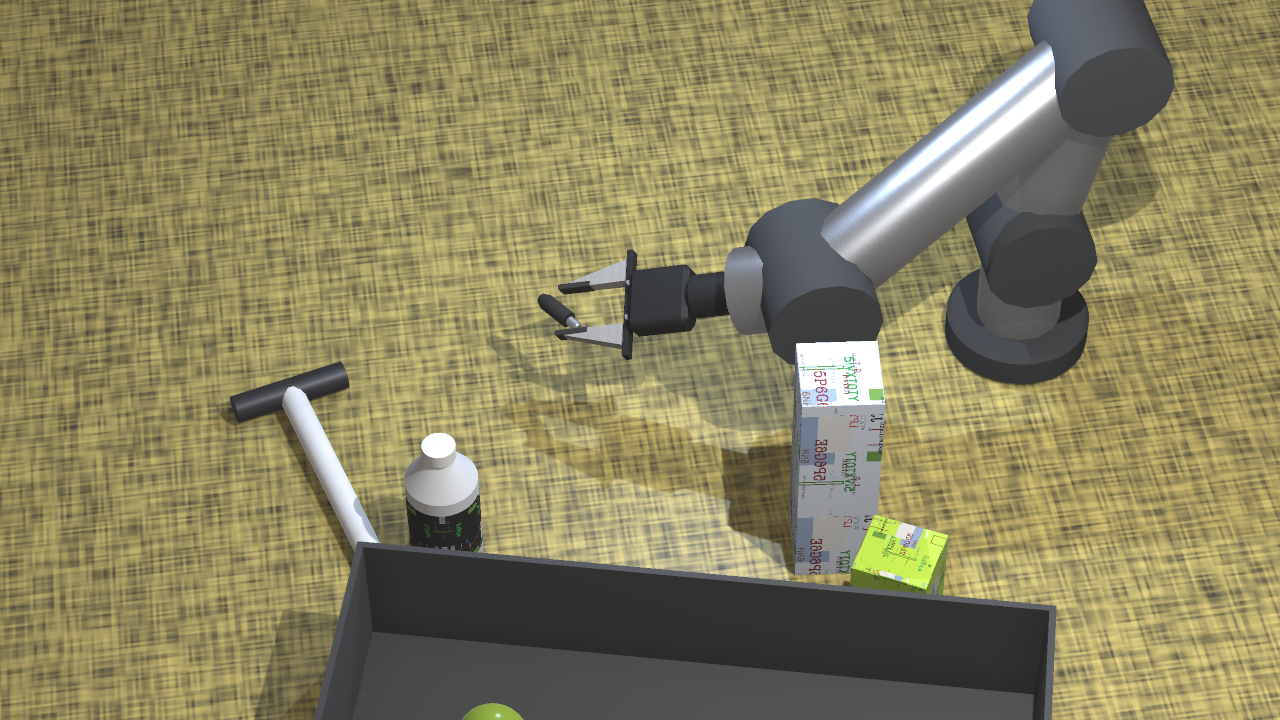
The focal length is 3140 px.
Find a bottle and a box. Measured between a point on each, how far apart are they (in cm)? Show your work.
Bottle: pixel (443, 498), depth ≈ 275.8 cm
Box: pixel (834, 453), depth ≈ 270.9 cm
Gap across the image ≈ 34.3 cm
Depth gap = 275.8 - 270.9 = 4.9 cm
Straight-line distance = sqrt(gap across the image^2 + depth gap^2) = sqrt(34.3^2 + 4.9^2) = 34.6 cm
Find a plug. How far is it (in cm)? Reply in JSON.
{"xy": [558, 311], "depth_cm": 289.5}
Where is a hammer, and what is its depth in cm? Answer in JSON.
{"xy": [312, 437], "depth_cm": 291.4}
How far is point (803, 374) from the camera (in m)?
2.689
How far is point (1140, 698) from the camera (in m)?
2.731
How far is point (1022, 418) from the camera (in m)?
2.957
